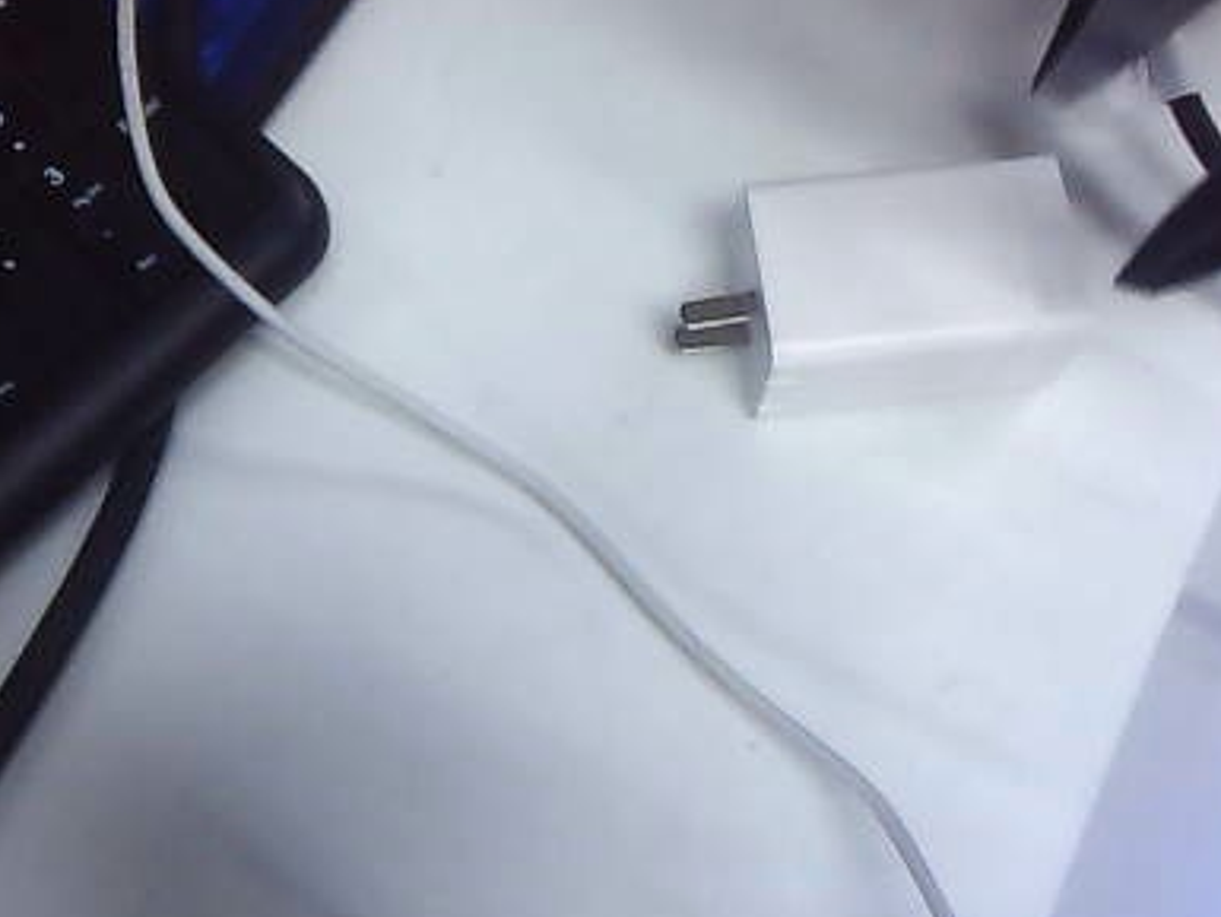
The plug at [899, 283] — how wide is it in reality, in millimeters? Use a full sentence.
A grasp on the plug at [899, 283] requires a jaw opening of about 47 millimeters.
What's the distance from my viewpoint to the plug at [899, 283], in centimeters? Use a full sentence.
The distance from the camera to the plug at [899, 283] is 29 centimeters.
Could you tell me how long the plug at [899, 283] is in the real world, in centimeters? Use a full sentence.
Lengthwise, the plug at [899, 283] comes in at around 8 centimeters.
